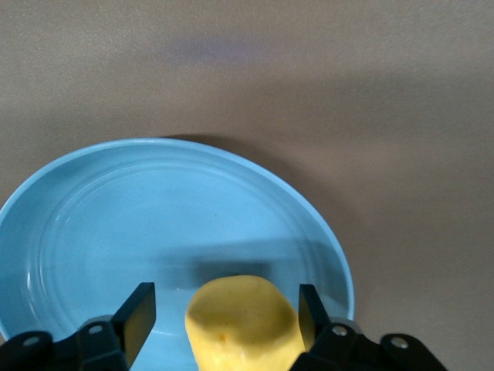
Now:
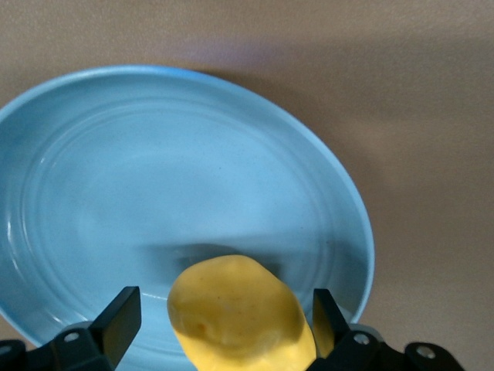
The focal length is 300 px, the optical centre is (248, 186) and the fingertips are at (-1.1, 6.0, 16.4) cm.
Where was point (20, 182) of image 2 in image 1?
[38, 236]
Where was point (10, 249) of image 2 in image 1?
[28, 295]
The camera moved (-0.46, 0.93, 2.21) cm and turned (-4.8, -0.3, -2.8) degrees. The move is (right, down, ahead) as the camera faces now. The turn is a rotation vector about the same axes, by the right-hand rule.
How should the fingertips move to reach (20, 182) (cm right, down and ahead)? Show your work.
Match in image 1: (38, 236)
Lens distortion: small
Without the rotation = (38, 236) rotated by (4.8, 0.3, 2.8) degrees = (41, 200)
Parallax in x = 41 − 20 = 21 px
Pixels from centre = 41 − 248 = -207 px
Depth = (focal length × move right − pixels from centre × move ahead) ÷ parallax = (300 × (-0.46) − (-207) × 2.21) ÷ 21 = (-138 − (-457.47)) ÷ 21 = 319.47 ÷ 21 = 15.2 cm
Right of the camera = (x − centre x) × depth ÷ focal length = (20 − 248) × 15.2 ÷ 300 = -11.6 cm
Down from the camera = (y − centre y) × depth ÷ focal length = (182 − 186) × 15.2 ÷ 300 = -0.2 cm
From the fingertips = (right, down, depth) − fingertips = (-11.6, -0.2, 15.2) − (-1.1, 6.0, 16.4) = (-10.5, -6.2, -1.2) cm
Between the fingers? no
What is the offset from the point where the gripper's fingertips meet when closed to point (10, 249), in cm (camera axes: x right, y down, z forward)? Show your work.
Match in image 1: (28, 295)
Lens distortion: small
Without the rotation = (28, 295) rotated by (4.8, 0.3, 2.8) degrees = (31, 257)
Parallax in x = 31 − 10 = 21 px
Pixels from centre = 31 − 248 = -217 px
Depth = (focal length × move right − pixels from centre × move ahead) ÷ parallax = (300 × (-0.46) − (-217) × 2.21) ÷ 21 = (-138 − (-479.57)) ÷ 21 = 341.57 ÷ 21 = 16.3 cm
Right of the camera ≈ -13.1 cm
Down from the camera ≈ 3.4 cm
From the fingertips = (right, down, depth) − fingertips = (-13.1, 3.4, 16.3) − (-1.1, 6.0, 16.4) = (-12.0, -2.6, -0.1) cm
Between the fingers? no
